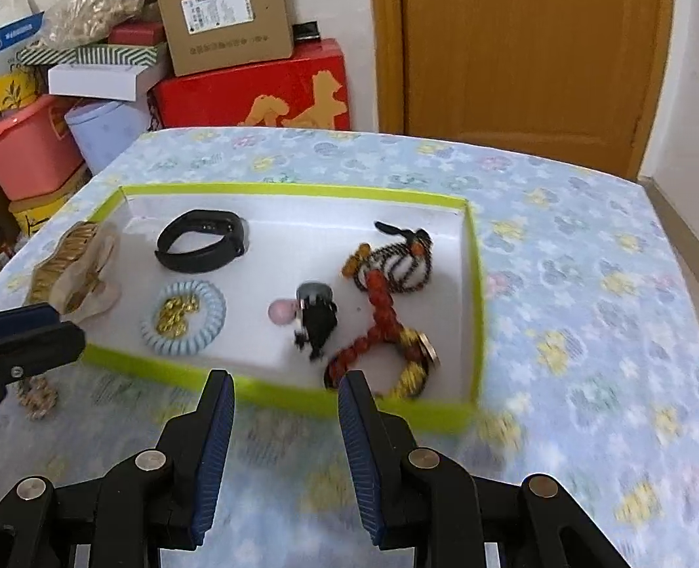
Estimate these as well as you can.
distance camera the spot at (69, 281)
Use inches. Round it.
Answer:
~8 in
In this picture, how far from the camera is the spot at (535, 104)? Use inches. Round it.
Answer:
~36 in
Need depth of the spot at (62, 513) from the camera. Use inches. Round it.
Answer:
~2 in
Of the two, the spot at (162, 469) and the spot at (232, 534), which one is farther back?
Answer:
the spot at (232, 534)
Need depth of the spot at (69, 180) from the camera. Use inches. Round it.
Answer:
~29 in
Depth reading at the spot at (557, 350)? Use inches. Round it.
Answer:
~8 in
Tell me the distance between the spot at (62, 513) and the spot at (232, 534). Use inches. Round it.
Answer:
~5 in
